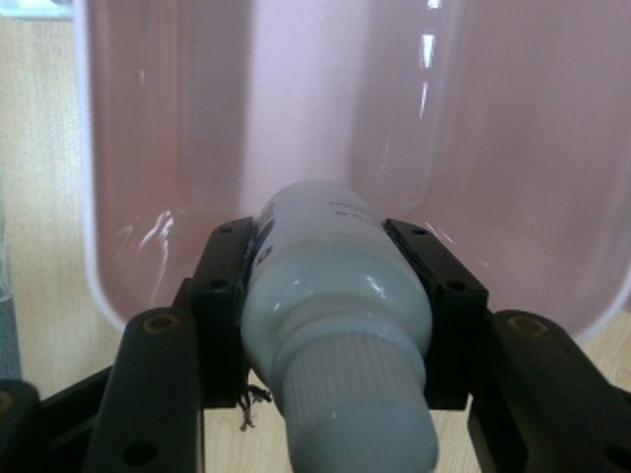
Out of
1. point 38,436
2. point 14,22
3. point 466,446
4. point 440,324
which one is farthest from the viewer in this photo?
point 466,446

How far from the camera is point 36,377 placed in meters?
0.245

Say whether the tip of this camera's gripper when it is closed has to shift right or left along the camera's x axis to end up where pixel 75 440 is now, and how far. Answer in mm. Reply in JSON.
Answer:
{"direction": "left", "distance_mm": 34}

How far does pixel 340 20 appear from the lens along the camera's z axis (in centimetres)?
21.1

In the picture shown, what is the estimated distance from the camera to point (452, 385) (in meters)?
0.083

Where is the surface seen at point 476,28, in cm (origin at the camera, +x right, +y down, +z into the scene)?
(8.0, -10.4, 22.2)

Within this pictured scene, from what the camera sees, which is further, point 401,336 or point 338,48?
point 338,48

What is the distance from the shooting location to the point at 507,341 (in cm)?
7.0

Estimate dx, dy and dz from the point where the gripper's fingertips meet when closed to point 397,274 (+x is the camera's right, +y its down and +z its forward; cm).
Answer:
(1.6, -0.2, -3.7)

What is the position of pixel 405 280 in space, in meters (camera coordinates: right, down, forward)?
(0.015, 0.008, 0.076)

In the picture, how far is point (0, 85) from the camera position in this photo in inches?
7.61

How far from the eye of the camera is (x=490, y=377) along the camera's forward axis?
0.236 ft

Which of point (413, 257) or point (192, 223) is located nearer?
point (413, 257)

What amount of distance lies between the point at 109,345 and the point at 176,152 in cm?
12.5

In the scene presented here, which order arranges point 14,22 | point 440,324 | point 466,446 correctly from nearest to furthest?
point 440,324, point 14,22, point 466,446

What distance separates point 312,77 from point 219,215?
0.088 m

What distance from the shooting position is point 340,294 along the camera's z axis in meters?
0.071

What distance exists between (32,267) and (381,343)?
231mm

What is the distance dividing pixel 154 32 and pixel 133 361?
0.597 ft

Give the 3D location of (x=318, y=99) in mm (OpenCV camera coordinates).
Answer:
(1, -71, 222)

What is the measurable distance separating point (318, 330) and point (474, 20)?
21.3 cm

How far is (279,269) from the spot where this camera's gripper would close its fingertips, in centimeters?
3.9

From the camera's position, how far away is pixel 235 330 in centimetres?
7.6

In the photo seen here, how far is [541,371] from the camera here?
6.4 cm

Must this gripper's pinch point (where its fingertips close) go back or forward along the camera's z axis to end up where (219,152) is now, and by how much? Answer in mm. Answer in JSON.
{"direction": "forward", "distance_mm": 109}

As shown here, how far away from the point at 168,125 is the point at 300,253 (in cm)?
16.5

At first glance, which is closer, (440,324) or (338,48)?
(440,324)
